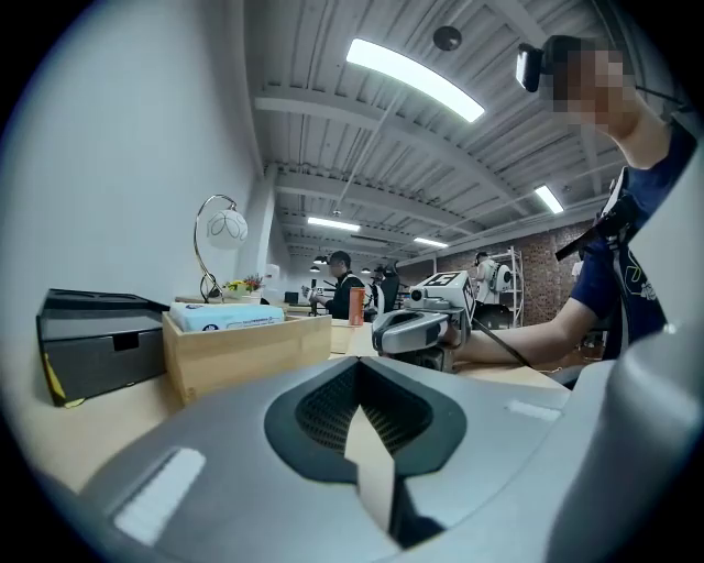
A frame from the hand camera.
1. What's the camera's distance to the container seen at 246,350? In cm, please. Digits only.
14.6
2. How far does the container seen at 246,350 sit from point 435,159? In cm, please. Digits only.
317.3
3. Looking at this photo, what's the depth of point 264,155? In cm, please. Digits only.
220.5
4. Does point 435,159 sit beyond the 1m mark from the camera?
Yes
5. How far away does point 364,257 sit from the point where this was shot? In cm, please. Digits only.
514.6
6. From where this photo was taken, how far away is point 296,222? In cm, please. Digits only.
440.9
